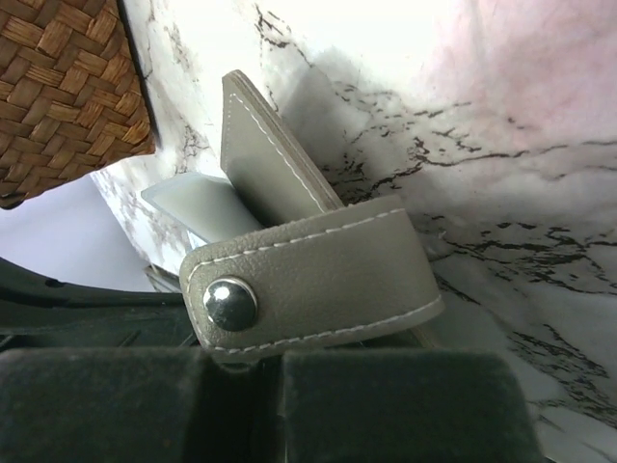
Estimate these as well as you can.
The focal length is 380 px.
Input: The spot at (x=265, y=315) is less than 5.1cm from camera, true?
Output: no
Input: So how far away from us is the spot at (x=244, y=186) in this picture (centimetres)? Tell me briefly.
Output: In this image, the depth of the spot at (x=244, y=186) is roughly 11cm.
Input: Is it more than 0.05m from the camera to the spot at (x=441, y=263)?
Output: yes
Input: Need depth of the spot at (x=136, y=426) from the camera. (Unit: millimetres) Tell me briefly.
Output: The spot at (x=136, y=426) lies at roughly 30mm from the camera.
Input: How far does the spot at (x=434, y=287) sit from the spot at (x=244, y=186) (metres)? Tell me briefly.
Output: The segment joining the spot at (x=244, y=186) and the spot at (x=434, y=287) has a length of 0.06m.
